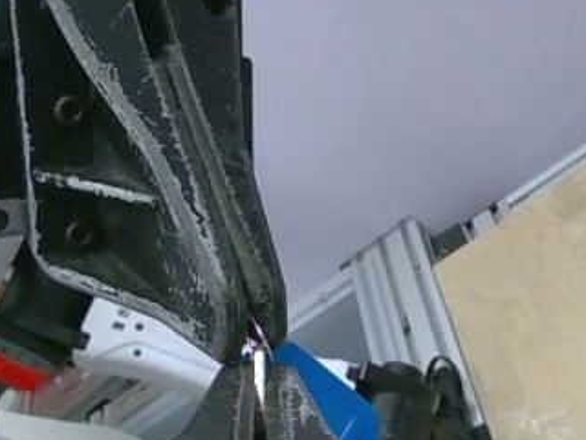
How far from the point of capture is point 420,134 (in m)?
0.79

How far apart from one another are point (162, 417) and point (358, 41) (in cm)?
52.5

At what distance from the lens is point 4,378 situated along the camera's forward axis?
1324 mm

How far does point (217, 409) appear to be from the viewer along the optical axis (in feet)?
0.38

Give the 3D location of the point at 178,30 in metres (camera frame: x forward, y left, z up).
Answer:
(0.171, 0.024, 0.040)

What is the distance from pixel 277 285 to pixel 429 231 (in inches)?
29.39

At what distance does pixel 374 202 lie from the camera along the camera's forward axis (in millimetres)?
846

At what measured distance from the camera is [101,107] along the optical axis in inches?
7.43

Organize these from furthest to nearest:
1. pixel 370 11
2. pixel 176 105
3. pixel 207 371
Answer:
1. pixel 370 11
2. pixel 207 371
3. pixel 176 105

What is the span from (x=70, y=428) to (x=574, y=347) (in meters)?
0.55

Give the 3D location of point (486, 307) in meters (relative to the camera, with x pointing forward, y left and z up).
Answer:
(0.732, -0.177, -0.081)

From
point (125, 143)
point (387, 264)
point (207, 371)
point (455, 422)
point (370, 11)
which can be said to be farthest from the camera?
point (387, 264)

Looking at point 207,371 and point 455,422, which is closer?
point 207,371

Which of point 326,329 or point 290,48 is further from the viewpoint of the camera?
point 326,329

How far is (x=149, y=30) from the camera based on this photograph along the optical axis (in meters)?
0.17

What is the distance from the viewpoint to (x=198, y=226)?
0.14m

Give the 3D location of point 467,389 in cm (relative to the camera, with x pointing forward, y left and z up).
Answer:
(69.4, -15.3, -14.9)

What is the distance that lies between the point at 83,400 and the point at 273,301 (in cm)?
114.0

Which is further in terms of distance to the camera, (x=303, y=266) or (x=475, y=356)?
(x=303, y=266)

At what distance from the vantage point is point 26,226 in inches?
7.98

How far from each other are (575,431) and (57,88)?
53.2 cm

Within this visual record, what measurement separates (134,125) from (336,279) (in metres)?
0.75

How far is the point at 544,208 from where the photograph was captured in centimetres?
75.2
